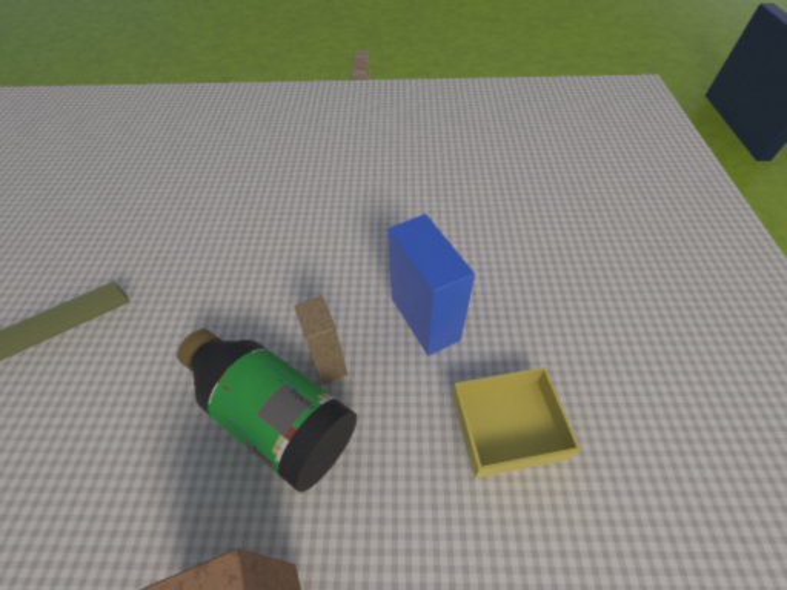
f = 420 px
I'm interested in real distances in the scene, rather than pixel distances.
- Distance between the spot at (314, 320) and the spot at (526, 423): 16.7 centimeters
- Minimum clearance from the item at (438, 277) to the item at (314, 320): 6.0 centimeters
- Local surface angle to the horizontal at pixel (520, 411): 0 deg
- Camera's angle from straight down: 36 deg
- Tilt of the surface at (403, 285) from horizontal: 90 deg
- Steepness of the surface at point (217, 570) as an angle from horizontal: 0 deg
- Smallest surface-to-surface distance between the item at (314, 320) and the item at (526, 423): 8.1 centimeters
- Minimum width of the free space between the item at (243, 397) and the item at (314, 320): 1.0 centimeters
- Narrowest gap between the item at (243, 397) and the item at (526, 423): 7.1 centimeters
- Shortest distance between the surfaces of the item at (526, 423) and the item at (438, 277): 3.6 centimeters
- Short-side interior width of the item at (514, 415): 5.5 centimeters
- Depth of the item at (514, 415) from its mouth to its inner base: 2.0 centimeters
